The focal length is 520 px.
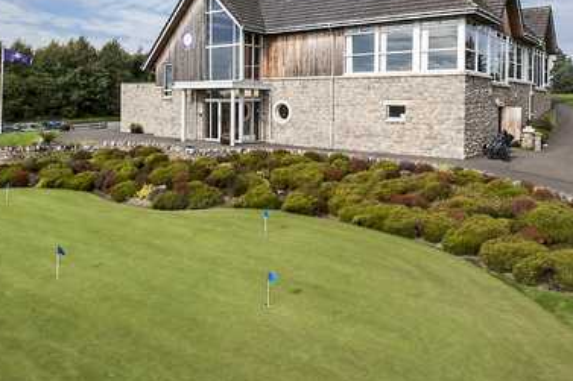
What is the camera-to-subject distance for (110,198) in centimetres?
1800

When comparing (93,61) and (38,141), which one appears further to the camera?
(93,61)

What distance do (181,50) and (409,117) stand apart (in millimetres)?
15045

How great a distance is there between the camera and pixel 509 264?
10.8 meters

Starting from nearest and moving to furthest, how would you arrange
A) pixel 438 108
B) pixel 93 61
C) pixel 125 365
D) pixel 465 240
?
pixel 125 365 < pixel 465 240 < pixel 438 108 < pixel 93 61

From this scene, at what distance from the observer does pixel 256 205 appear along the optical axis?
15.9 m

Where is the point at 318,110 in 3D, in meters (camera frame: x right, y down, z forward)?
(1.65, -4.24, 26.72)

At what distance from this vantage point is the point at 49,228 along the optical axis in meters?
13.0

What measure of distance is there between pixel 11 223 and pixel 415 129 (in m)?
17.0

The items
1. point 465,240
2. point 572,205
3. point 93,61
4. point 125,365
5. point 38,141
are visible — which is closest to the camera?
point 125,365

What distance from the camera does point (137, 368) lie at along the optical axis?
6370 mm

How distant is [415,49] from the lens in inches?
922

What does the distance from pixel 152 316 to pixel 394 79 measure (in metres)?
19.0

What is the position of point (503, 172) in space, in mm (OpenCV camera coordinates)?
(8187, -730, 19763)

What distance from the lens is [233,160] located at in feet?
69.8

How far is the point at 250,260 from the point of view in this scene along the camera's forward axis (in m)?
10.6

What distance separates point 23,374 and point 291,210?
389 inches

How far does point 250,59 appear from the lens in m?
28.6

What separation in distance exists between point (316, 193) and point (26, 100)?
49312 mm

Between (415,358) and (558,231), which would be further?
(558,231)

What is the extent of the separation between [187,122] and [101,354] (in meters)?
26.3

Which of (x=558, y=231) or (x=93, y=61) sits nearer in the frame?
(x=558, y=231)

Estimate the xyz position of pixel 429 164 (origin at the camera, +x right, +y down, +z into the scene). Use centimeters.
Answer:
(523, -99, 1911)
